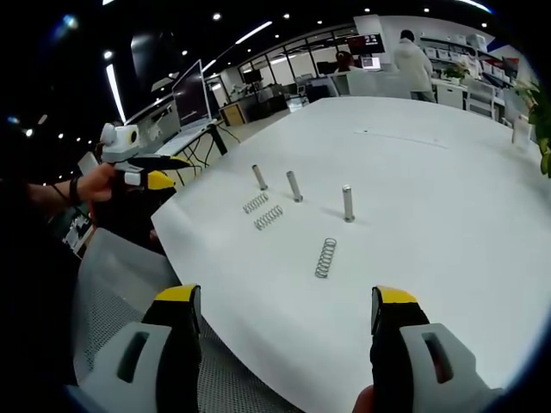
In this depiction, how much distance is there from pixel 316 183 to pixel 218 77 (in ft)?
21.208

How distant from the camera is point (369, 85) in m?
0.944

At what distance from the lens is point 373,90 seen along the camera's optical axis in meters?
0.951

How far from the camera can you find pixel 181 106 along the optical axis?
24.54 inches

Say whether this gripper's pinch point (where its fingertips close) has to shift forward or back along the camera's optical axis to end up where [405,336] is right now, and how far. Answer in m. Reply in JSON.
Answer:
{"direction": "back", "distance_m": 0.072}

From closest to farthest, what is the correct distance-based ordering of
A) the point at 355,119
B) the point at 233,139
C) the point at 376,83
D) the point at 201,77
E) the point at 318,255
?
the point at 318,255, the point at 201,77, the point at 355,119, the point at 376,83, the point at 233,139

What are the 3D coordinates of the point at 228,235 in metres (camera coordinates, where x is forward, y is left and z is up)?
(0.318, 0.098, -0.045)

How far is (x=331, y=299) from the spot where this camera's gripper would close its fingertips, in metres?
0.086

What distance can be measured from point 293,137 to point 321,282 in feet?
1.686

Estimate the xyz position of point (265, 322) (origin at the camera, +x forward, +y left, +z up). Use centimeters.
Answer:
(18.4, 2.0, -13.1)

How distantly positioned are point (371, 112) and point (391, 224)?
60.5 centimetres

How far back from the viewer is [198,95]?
50.2cm

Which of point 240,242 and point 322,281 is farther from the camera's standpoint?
point 240,242

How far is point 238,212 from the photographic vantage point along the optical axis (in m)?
0.360

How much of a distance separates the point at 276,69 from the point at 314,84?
1799 millimetres

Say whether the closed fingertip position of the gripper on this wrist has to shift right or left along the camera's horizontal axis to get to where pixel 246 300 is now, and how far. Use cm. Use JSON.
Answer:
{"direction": "left", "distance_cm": 5.1}

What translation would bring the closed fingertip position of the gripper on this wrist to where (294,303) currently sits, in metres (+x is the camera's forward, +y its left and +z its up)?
(0.068, -0.009, -0.047)

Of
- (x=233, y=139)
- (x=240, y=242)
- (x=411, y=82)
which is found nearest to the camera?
(x=240, y=242)

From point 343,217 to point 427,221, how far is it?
13.4 centimetres

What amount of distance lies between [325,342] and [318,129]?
608 mm

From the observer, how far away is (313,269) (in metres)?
0.220

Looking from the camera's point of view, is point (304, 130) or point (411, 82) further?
point (411, 82)

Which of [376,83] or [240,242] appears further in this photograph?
[376,83]

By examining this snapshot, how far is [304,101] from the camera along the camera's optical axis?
455.0 centimetres

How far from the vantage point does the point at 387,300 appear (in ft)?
0.290

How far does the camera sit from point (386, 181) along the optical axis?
291 mm

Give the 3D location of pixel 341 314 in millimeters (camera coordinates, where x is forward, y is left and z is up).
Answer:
(166, -63, -112)
